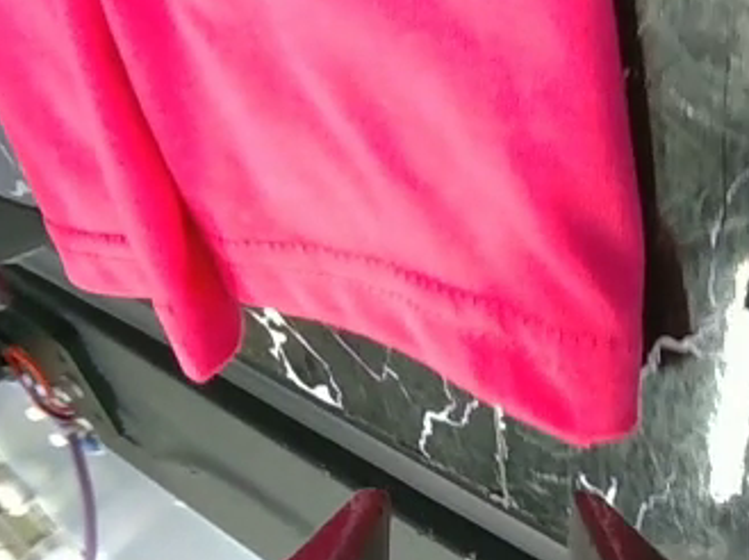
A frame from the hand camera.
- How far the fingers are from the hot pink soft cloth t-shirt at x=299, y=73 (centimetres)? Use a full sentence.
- The gap between the jaw tips and the hot pink soft cloth t-shirt is about 8.4 centimeters.
